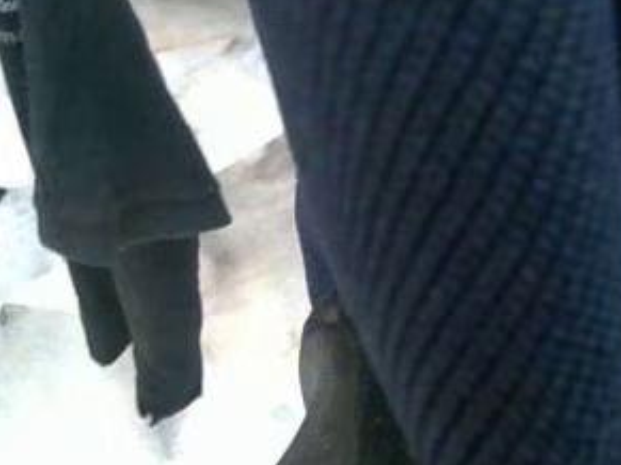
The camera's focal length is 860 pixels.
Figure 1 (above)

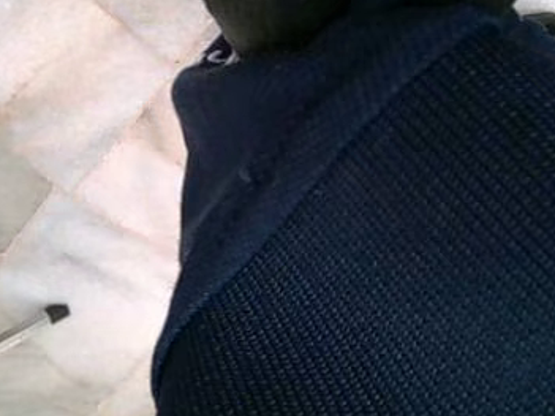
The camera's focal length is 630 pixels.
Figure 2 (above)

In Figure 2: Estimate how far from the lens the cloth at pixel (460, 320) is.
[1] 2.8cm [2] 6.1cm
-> [2] 6.1cm
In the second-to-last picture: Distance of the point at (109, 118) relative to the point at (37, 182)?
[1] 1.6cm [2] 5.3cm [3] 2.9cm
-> [2] 5.3cm
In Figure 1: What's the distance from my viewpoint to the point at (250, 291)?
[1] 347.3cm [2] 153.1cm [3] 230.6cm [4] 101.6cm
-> [4] 101.6cm
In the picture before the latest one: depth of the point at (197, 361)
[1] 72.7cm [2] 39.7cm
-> [1] 72.7cm
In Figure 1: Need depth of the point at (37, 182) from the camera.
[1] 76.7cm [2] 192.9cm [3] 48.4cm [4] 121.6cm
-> [3] 48.4cm
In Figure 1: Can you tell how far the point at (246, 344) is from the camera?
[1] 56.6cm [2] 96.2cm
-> [2] 96.2cm
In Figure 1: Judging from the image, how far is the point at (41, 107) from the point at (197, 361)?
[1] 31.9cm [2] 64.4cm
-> [1] 31.9cm
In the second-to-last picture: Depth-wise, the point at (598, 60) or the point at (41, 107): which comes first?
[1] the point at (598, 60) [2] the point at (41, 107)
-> [1] the point at (598, 60)
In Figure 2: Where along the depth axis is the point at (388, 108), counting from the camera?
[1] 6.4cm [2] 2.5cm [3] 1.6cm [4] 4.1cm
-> [1] 6.4cm
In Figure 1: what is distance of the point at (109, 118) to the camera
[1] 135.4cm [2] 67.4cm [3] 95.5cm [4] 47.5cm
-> [4] 47.5cm
